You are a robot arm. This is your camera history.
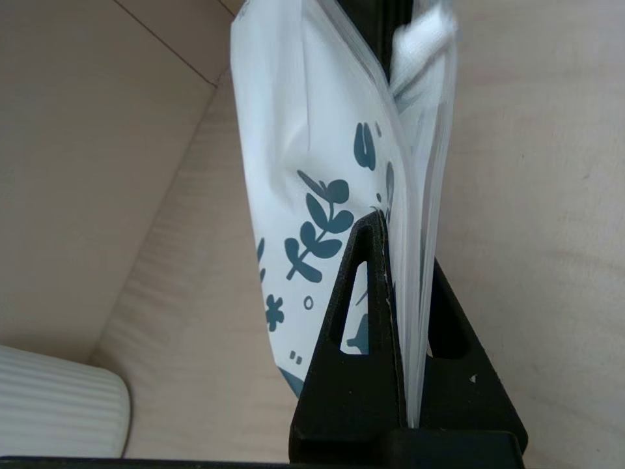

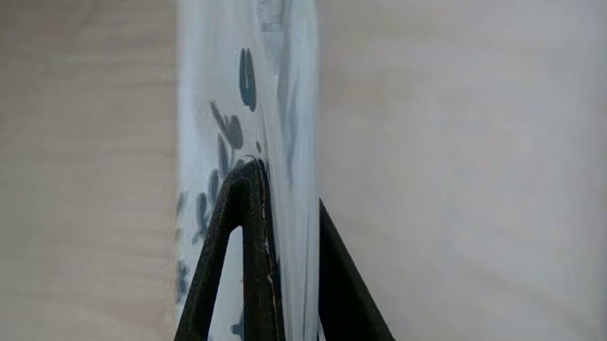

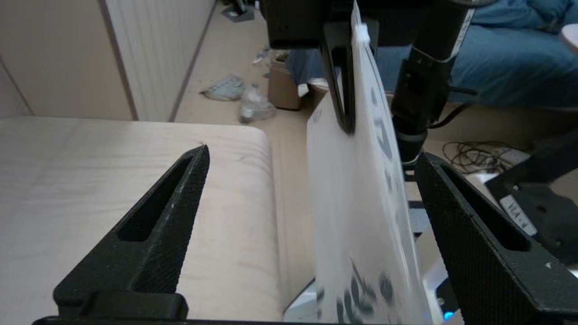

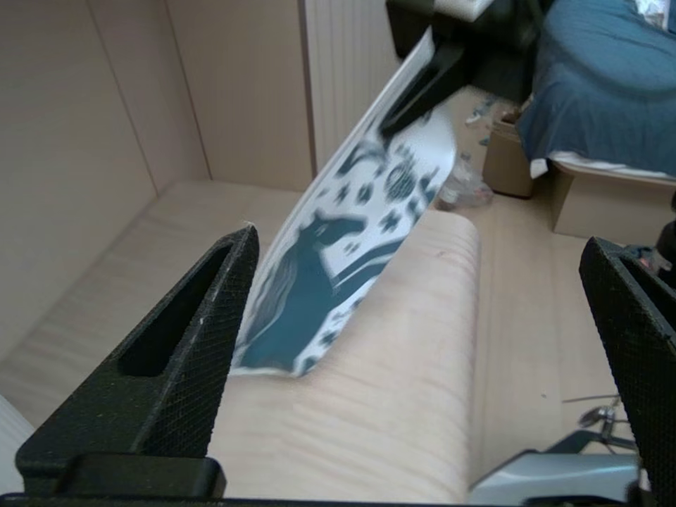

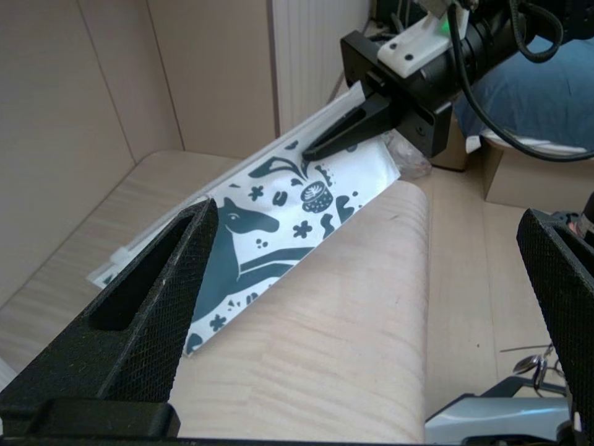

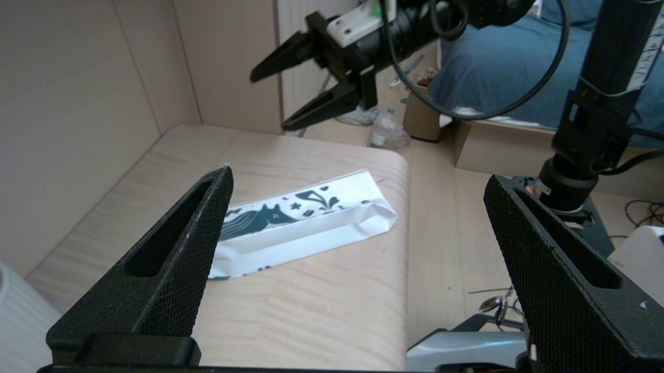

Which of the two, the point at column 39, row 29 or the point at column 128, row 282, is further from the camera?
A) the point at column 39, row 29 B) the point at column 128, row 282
A
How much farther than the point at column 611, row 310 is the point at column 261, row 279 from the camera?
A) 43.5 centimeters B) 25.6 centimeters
B
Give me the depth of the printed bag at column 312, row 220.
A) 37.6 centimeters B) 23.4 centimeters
A
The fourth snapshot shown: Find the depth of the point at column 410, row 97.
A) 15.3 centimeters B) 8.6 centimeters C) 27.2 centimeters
C
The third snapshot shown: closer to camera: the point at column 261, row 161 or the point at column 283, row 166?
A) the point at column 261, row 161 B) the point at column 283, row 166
A
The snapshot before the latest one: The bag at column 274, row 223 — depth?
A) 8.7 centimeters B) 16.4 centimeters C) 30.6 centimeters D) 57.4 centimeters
C
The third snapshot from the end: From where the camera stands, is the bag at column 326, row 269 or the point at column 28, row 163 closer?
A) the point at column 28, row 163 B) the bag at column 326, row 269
B
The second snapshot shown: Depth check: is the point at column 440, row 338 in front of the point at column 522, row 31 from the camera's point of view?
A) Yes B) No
A
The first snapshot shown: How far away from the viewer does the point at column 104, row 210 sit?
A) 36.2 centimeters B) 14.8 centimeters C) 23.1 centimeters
A
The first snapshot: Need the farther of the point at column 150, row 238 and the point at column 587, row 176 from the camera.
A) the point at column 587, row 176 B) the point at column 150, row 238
B
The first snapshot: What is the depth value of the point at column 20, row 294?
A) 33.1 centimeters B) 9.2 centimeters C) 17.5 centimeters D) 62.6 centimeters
A
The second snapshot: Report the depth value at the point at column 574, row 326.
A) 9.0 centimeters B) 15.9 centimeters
B
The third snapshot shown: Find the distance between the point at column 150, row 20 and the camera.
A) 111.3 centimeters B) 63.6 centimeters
A
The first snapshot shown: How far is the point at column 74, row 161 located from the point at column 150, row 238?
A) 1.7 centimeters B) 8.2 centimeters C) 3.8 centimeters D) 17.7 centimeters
B
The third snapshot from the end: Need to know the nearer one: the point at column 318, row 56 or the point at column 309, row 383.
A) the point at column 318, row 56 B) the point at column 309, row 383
B
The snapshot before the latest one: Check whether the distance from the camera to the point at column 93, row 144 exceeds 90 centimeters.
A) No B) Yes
A
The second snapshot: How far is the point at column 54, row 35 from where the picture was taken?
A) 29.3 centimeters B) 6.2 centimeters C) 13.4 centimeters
A
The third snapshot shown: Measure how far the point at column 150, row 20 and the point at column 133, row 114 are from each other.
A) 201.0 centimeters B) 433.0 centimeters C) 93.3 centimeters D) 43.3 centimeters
C
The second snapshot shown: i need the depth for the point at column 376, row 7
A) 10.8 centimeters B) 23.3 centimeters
B
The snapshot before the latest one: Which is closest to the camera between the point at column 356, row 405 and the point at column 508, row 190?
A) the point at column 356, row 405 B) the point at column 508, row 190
A
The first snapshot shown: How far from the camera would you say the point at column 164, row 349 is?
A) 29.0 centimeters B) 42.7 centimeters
A
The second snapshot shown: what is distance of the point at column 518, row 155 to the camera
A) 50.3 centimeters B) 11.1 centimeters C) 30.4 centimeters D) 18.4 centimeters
D
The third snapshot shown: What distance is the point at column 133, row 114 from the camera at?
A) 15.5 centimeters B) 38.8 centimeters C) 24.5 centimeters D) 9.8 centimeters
B
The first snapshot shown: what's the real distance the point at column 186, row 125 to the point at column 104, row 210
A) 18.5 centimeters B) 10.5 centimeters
B
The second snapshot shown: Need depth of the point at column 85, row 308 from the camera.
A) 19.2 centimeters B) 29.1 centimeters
A
